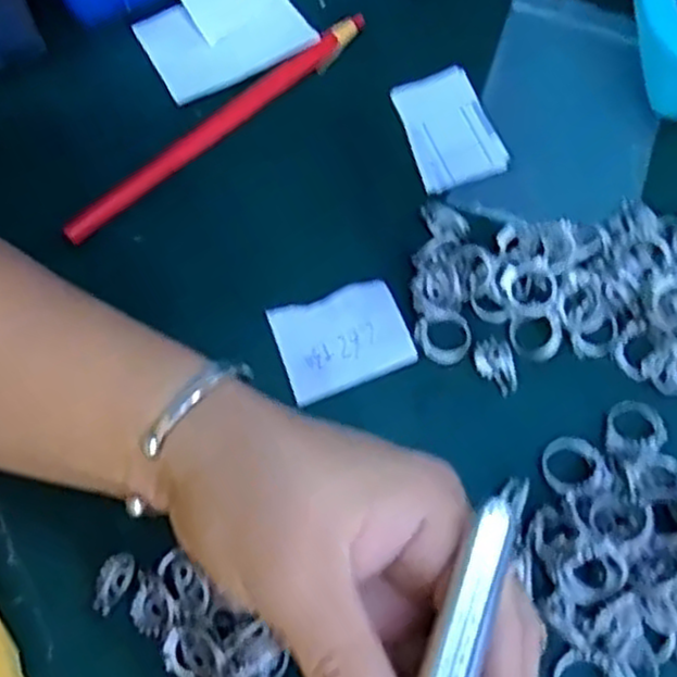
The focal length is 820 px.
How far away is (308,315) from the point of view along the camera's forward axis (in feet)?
1.113

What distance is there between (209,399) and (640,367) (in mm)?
187

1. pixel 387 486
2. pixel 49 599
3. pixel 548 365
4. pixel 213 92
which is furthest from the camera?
pixel 213 92

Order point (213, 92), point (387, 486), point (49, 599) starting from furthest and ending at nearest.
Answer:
point (213, 92)
point (49, 599)
point (387, 486)

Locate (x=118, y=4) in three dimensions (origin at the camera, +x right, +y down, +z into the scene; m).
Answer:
(-0.102, -0.155, 0.373)

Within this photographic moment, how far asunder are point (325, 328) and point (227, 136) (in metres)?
0.100

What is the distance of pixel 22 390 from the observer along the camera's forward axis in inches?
9.86

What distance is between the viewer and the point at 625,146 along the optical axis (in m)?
0.370

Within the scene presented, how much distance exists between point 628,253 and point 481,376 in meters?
0.078

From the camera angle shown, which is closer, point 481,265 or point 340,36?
point 481,265

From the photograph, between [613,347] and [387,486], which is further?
[613,347]

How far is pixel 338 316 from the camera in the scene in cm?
33.9

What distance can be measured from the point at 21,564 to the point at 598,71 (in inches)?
12.85

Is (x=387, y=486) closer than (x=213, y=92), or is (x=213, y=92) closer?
(x=387, y=486)

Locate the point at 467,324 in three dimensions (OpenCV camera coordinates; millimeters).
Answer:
(53, -6, 337)

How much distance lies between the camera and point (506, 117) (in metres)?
0.365

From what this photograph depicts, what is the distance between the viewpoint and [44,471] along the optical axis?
270 millimetres

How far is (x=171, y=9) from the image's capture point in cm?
38.1

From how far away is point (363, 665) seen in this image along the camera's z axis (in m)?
0.206

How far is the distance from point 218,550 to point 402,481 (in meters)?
0.053

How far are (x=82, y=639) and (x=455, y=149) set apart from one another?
0.250 m

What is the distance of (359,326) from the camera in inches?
13.31

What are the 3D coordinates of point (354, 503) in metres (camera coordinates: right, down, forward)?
(0.004, 0.044, 0.220)
